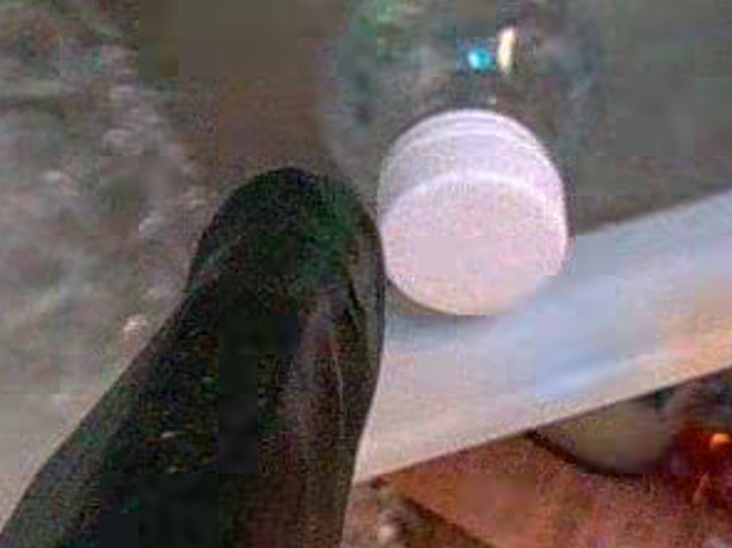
1. Checking: how far is the spot at pixel (715, 534) from my camera right now?
I'd say 297 mm.
2. Checking: how far is the white cap @ (467, 212) from my camera right now?
I'd say 145 mm.
3. Checking: how far is the spot at pixel (50, 497) from my camera right now?
I'd say 67 mm.
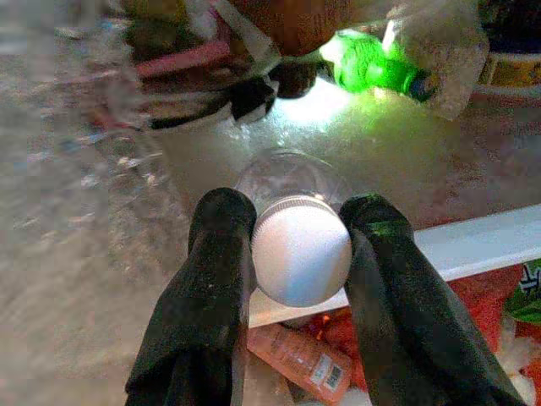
4. Checking: how far is the spot at pixel (251, 59) from my camera right now?
I'd say 307 mm.
5. Checking: how far is the matt white ribbed cap @ (302, 250) from my camera right now?
I'd say 87 mm.
6. Checking: how far is the spot at pixel (358, 53) from my camera right now?
I'd say 373 mm.
